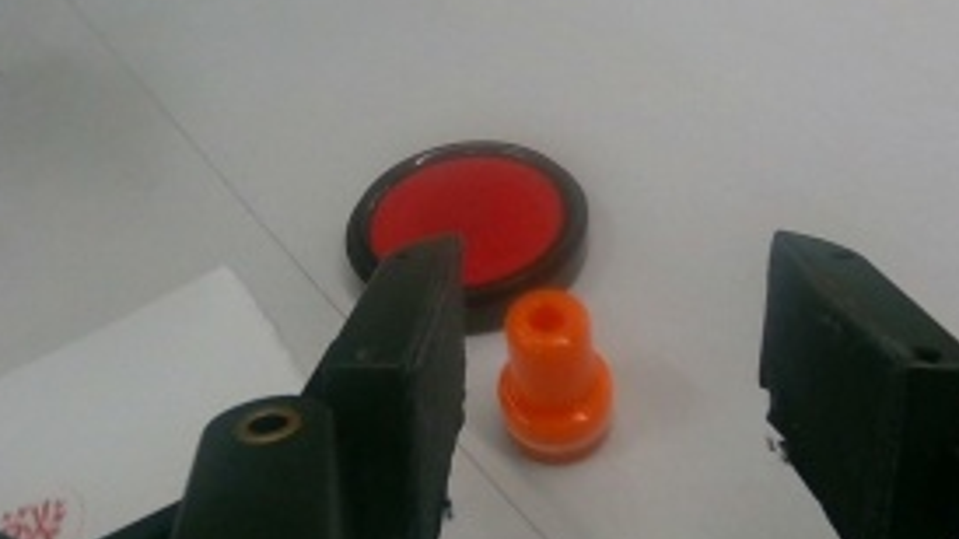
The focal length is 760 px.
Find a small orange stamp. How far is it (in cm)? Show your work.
Position in the image: (554, 376)
Edges: (502, 374), (610, 374)
Apparent size = 610 - 502 = 108 px
True size ~ 2.4 cm
Distance from the camera = focal length * true size / apparent size = 760 * 2.4 / 108 = 16.9 cm
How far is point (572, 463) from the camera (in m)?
0.17
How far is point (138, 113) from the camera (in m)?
0.29
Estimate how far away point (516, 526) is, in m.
0.16
